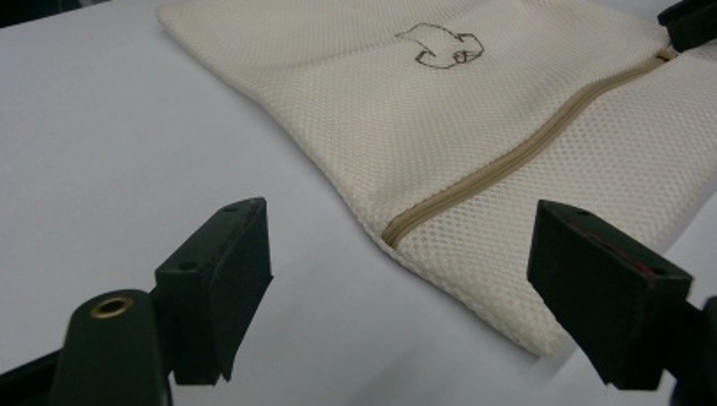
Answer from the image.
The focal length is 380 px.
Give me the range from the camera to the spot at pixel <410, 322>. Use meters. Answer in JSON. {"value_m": 0.160}
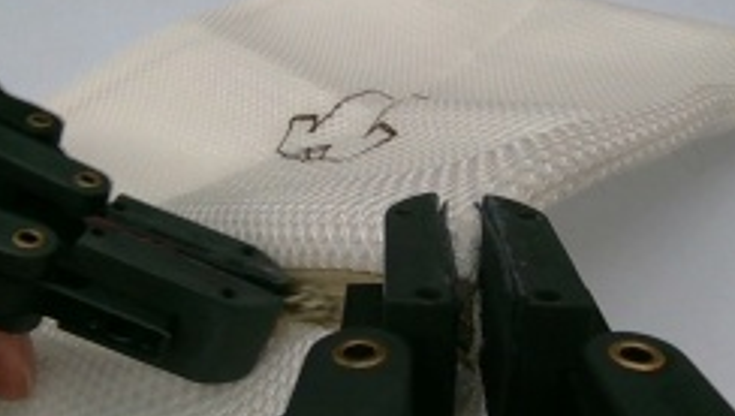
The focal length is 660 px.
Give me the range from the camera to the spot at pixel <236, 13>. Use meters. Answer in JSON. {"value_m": 0.384}
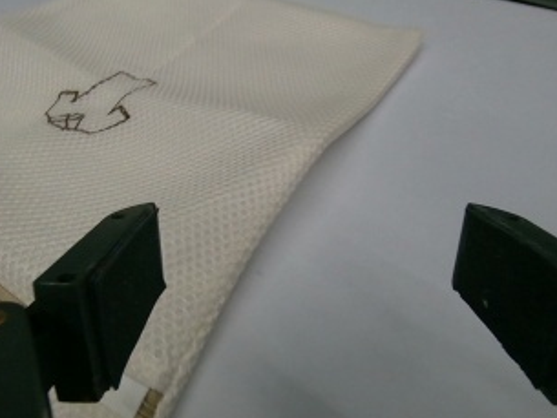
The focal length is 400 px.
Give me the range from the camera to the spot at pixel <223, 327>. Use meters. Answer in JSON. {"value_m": 0.156}
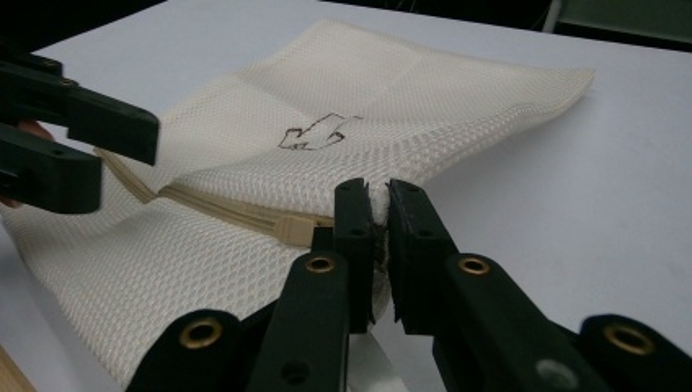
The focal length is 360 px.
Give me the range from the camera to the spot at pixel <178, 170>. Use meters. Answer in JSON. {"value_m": 0.262}
